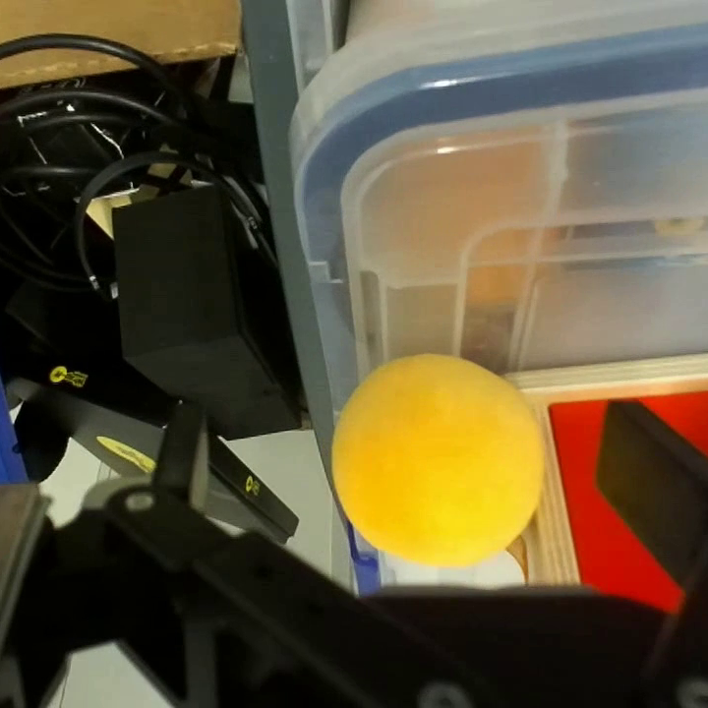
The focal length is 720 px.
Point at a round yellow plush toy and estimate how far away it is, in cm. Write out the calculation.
Pixel: (438, 459)
Endpoints: (331, 467), (544, 471)
Span in the image = sqrt((544 - 331)^2 + (471 - 467)^2) = 213 px
Real span ≈ 6.3 cm
Depth = focal length * real span / span in the image = 720 * 6.3 / 213 = 21.3 cm
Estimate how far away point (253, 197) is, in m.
0.35
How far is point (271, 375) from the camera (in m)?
0.38
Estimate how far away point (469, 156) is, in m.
0.18
